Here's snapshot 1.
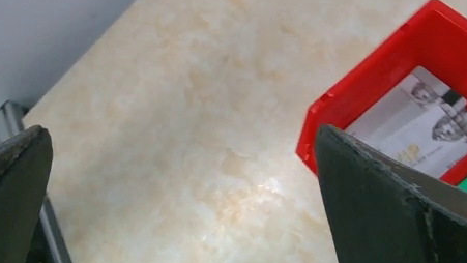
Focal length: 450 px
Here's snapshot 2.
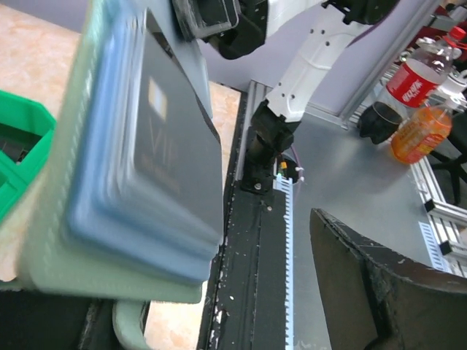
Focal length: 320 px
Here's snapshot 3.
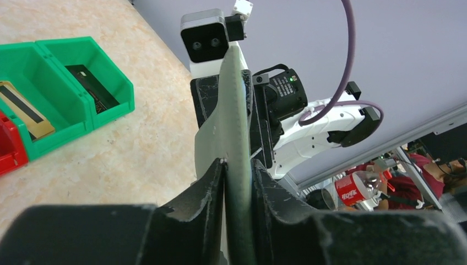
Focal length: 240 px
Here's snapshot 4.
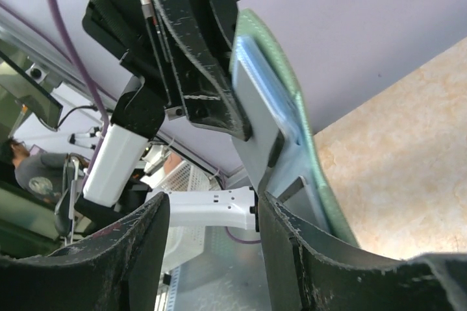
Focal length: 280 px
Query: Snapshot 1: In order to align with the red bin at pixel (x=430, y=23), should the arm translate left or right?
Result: Right, that's it.
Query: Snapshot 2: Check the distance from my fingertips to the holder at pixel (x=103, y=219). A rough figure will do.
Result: 0.09 m in a straight line.
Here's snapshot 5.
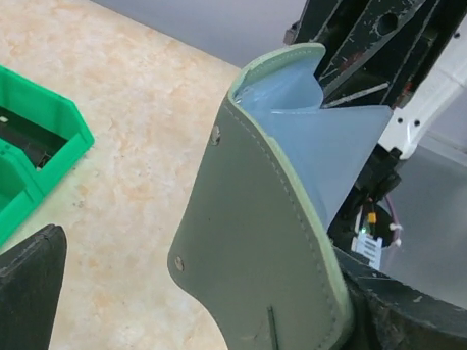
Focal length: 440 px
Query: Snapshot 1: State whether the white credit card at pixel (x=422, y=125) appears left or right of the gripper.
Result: That's right.
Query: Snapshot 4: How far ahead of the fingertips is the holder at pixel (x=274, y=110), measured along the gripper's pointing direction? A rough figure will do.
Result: I'd say 0.02 m.
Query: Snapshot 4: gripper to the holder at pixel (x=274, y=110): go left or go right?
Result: Right, that's it.
